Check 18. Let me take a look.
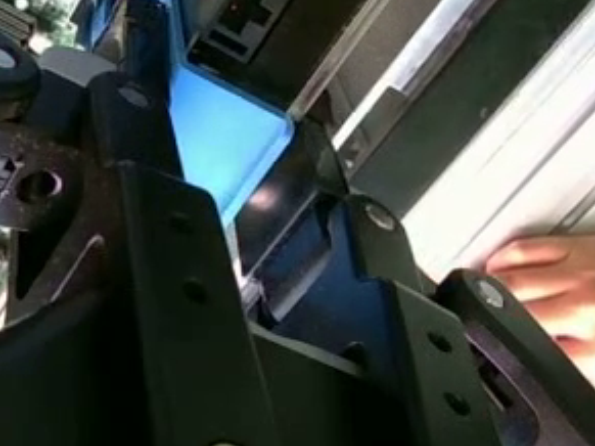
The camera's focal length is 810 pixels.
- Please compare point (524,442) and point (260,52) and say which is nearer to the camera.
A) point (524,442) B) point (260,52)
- A
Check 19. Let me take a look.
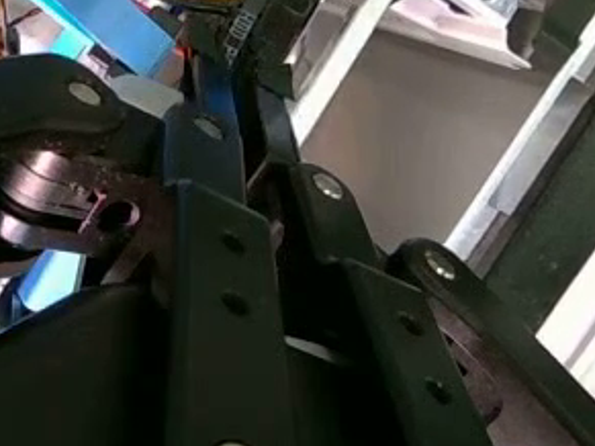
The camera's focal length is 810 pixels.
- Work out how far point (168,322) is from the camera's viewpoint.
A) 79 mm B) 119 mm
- A
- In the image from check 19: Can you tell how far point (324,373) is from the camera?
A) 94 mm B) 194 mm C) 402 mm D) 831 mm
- A
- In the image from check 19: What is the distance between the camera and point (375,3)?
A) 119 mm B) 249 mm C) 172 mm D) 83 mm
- C
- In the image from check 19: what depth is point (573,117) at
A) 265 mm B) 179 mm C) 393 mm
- B
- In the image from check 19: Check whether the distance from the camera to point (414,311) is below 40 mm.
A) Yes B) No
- B
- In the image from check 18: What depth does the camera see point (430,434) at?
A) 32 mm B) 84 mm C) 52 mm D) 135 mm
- B
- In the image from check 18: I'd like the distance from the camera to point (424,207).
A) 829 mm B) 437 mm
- B
